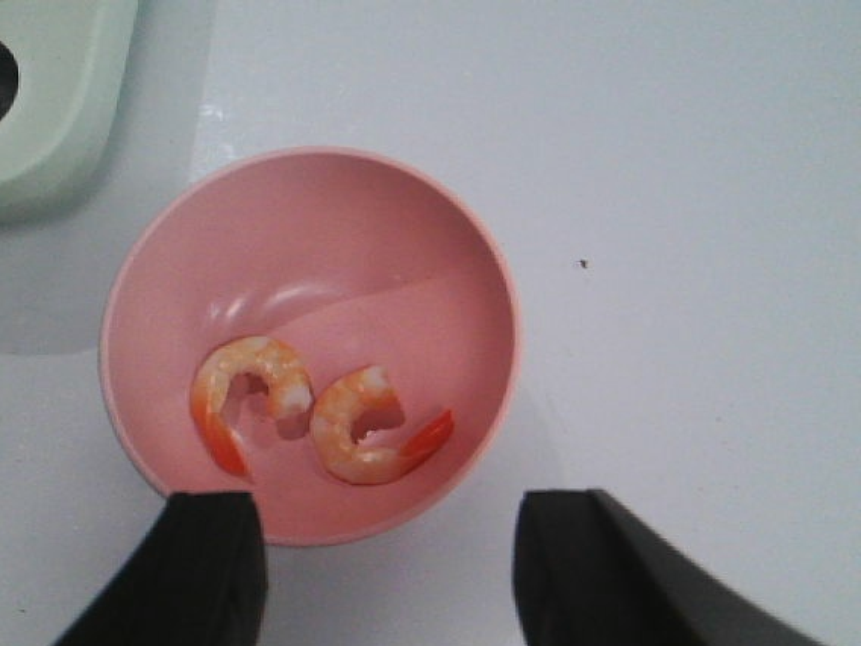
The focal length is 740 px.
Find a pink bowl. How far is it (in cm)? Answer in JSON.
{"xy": [340, 254], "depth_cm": 28.4}
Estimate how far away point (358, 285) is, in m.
0.29
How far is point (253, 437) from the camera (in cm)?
27.1
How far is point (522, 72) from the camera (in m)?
0.33
